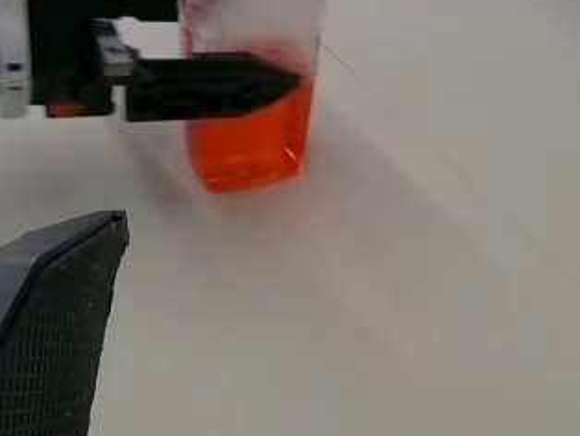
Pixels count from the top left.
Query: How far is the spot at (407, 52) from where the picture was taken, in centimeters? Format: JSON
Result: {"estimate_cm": 44.1}
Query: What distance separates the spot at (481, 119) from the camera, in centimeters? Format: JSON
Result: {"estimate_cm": 40.0}
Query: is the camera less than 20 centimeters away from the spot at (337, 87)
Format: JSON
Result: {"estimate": false}
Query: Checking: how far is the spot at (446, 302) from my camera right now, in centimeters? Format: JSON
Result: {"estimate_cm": 30.8}
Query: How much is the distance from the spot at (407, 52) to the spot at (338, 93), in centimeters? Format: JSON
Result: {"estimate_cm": 6.5}
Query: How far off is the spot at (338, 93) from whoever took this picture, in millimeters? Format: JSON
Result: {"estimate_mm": 405}
